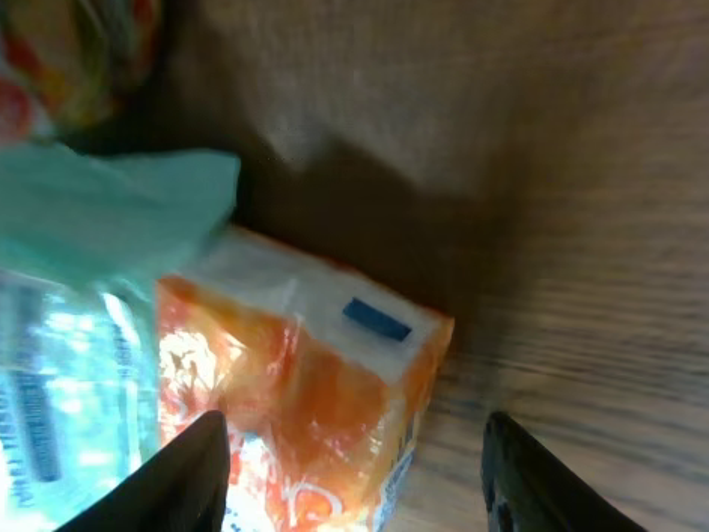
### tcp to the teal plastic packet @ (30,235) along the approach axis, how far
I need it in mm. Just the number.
16

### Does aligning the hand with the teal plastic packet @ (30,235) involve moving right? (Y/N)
N

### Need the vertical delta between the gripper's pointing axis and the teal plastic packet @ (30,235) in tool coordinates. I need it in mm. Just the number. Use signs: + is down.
-36

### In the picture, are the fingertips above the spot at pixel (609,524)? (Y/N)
Y

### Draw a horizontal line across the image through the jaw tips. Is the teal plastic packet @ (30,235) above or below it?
above

